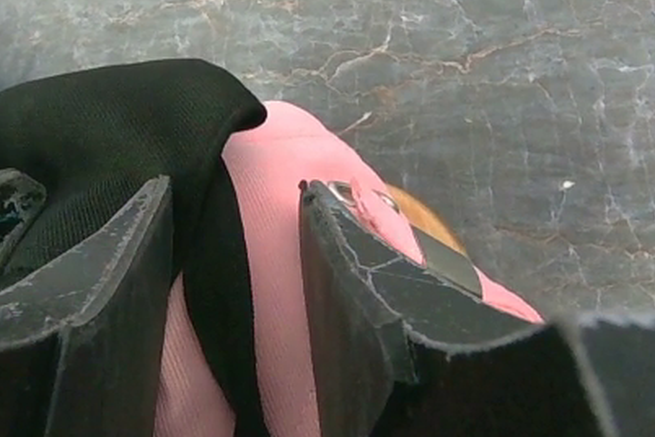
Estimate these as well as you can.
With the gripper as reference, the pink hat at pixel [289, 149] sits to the right.
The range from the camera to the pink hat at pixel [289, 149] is sixteen centimetres.
